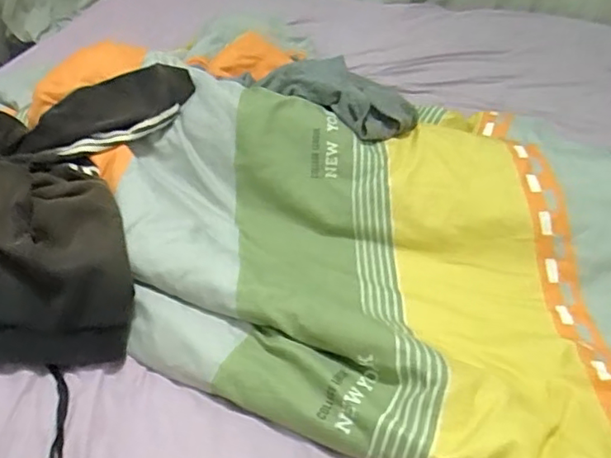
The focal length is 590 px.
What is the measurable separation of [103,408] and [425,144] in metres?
0.678

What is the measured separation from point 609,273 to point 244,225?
22.47 inches

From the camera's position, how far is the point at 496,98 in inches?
58.66

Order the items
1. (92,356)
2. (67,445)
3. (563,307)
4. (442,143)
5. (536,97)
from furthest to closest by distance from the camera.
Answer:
(536,97)
(442,143)
(563,307)
(92,356)
(67,445)

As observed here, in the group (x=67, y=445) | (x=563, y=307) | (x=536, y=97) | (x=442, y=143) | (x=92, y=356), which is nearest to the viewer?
(x=67, y=445)

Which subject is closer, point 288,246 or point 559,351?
point 559,351

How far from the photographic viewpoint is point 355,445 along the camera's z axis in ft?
2.363

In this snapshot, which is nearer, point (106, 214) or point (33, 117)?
point (106, 214)

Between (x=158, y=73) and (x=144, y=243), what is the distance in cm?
34.3

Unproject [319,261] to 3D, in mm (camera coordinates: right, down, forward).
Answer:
(19, 51, 969)

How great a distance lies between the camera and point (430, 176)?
100.7cm

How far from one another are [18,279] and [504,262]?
2.444ft

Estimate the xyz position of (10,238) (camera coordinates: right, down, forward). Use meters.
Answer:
(-0.434, 0.014, 0.826)

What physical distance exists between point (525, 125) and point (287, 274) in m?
0.566

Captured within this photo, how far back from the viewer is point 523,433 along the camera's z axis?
704mm

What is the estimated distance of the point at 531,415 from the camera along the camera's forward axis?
733mm

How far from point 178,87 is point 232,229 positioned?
0.280 m

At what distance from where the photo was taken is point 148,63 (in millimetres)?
1055

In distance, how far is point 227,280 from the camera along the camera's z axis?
82.1 cm

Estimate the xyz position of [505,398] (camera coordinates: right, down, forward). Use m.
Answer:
(0.231, 0.197, 0.731)

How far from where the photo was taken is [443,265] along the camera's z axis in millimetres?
978

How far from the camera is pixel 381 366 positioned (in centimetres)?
76.2
